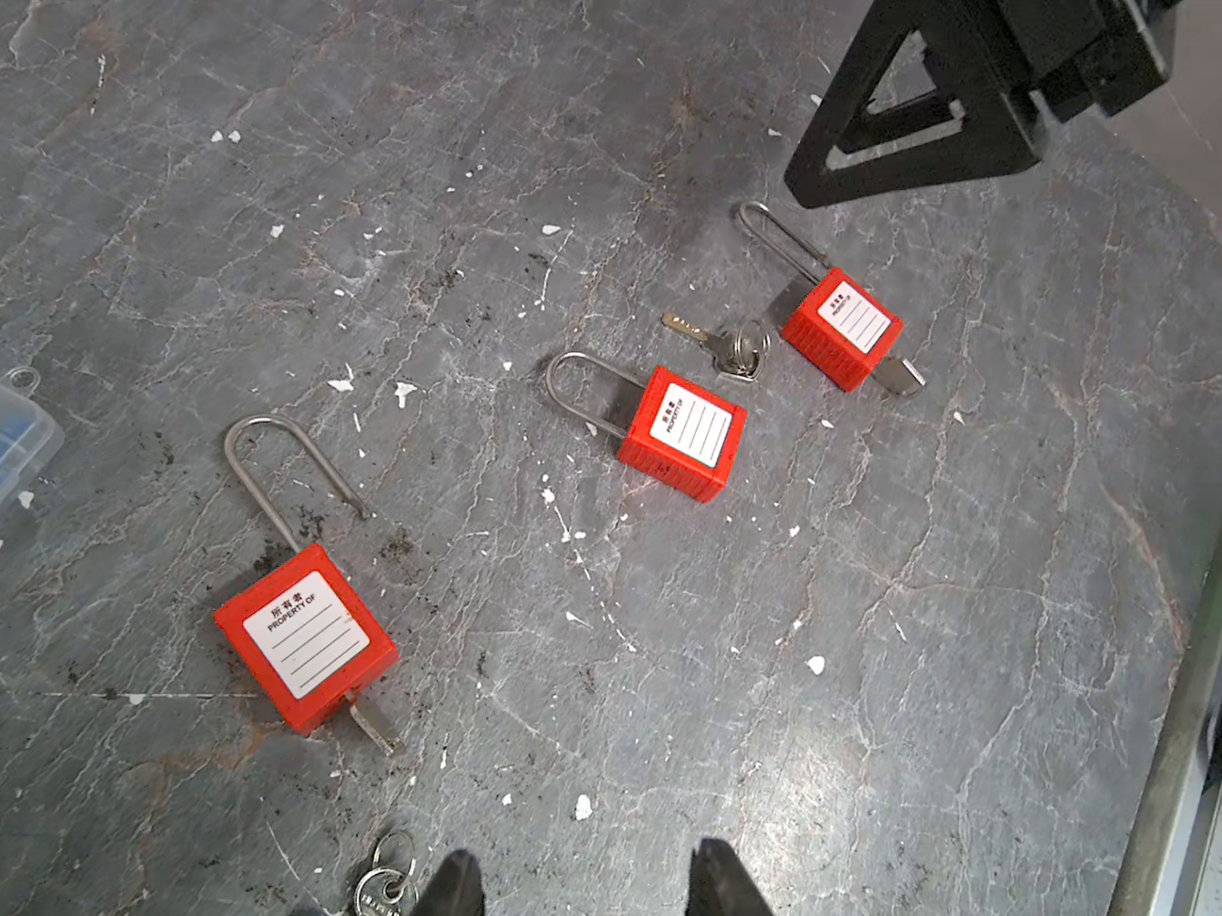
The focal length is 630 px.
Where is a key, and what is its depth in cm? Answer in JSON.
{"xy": [736, 349], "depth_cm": 31.0}
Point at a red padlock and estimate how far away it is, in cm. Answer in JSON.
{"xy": [680, 439], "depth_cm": 26.3}
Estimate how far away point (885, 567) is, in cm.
28.9
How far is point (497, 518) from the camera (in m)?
0.255
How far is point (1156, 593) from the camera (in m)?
0.320
